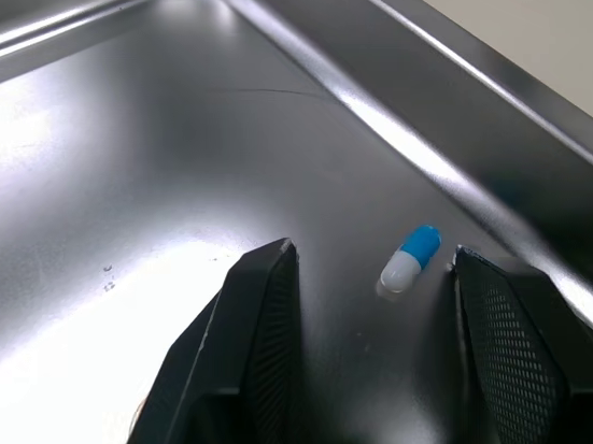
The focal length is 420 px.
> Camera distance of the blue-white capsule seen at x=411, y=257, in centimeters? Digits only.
10.2
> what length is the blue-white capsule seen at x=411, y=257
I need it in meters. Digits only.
0.021
